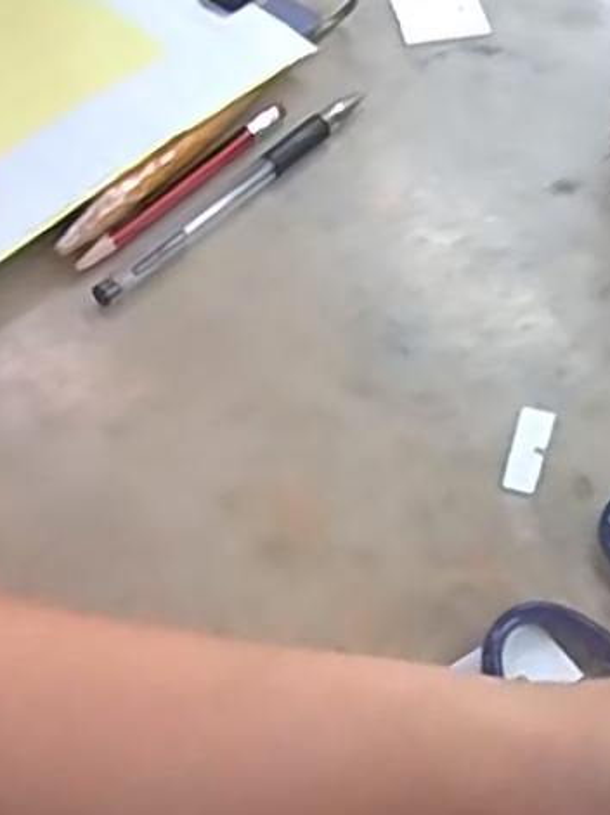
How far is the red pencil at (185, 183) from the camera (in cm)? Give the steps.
Edges: (77, 270), (283, 108)
True size across the view ≈ 9.6 cm
Size in pixels = √((283 − 77)² + (270 − 108)²) = 262 px
Focal length ≈ 1170 px
Distance = focal length × true size ÷ size in pixels = 1170 × 9.6 ÷ 262 = 42.9 cm
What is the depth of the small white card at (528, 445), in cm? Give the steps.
Edges: (539, 408), (516, 493)
True size across the view ≈ 2.8 cm
Size in pixels = √((539 − 516)² + (493 − 408)²) = 88 px
Distance = focal length × true size ÷ size in pixels = 1170 × 2.8 ÷ 88 = 37.2 cm
